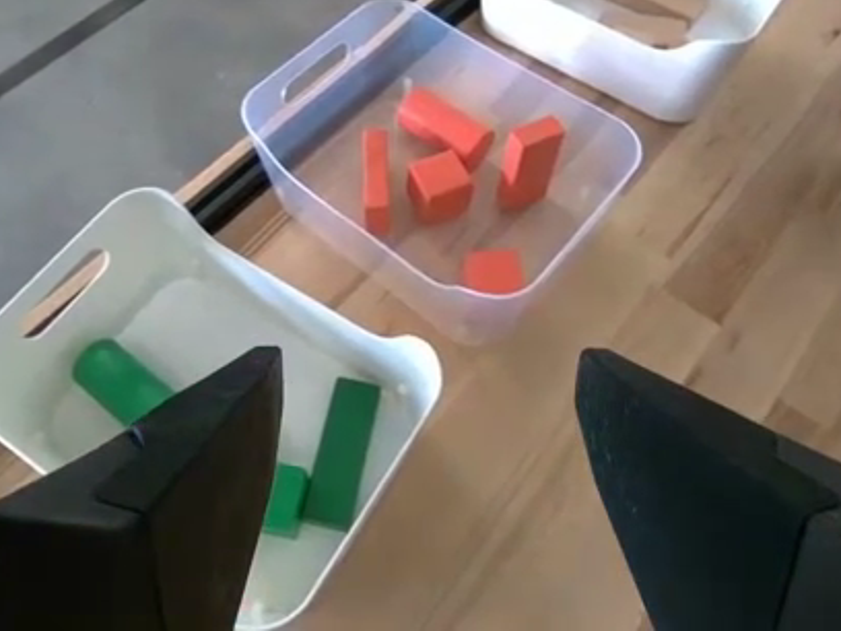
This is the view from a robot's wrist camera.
Sideways move to line up with the green bar located at (291, 477), please. I need it in meters. Use a full sentence.
The lateral move that lines the hand up with the green bar located at (291, 477) is 0.054 m left.

gripper cam: up or down to line up with the green block located at (351, 413)? Use a full sentence.
In the wrist camera image, pointing straight at the green block located at (351, 413) requires the gripper to move down.

Say whether the green block located at (351, 413) is left of the gripper. Yes or no?
Yes.

Is the red block located at (429, 116) positioned less than 0.15 m from the arm's fingertips? Yes or no?
No.

Along the gripper's pointing direction, would the green block located at (351, 413) lie beyond a 0.1 m advance? Yes or no?
Yes.

